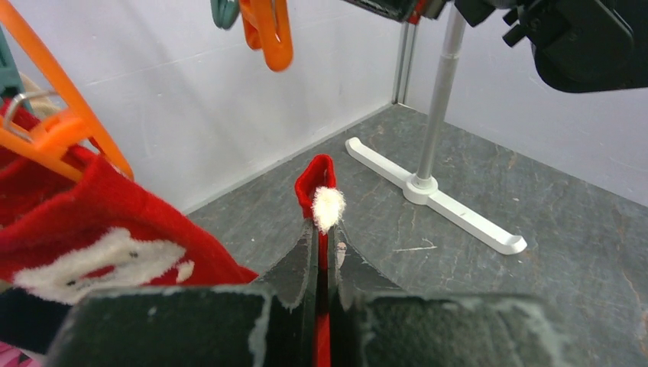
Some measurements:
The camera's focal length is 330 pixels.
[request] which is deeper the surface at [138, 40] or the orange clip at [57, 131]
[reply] surface at [138, 40]
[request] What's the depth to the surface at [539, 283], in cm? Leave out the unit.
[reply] 46.1
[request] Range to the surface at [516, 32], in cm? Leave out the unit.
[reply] 20.1
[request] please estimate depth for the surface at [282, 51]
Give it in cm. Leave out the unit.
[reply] 14.5
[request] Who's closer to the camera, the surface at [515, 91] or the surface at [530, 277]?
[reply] surface at [530, 277]
